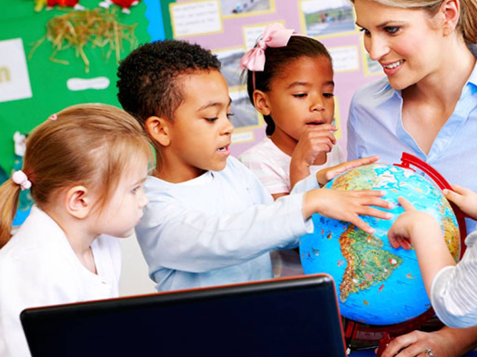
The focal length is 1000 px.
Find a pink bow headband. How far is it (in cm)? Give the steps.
Position in the image: (264, 42)
Opposite edges: (245, 67), (283, 26)
Size in pixels = √((283 − 245)² + (67 − 26)²) = 56 px
Actual size ≈ 10.9 cm
Depth = focal length × actual size / size in pixels = 1000 × 10.9 / 56 = 194.6 cm
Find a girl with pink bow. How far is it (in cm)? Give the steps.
Position in the image: (290, 115)
Opposite edges: (290, 29), (292, 274)
Size in pixels = √((292 − 290)² + (274 − 29)²) = 245 px
Actual size ≈ 47.8 cm
Depth = focal length × actual size / size in pixels = 1000 × 47.8 / 245 = 195.1 cm
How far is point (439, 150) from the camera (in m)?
1.73
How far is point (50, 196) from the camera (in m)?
1.56
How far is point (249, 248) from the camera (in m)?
1.52
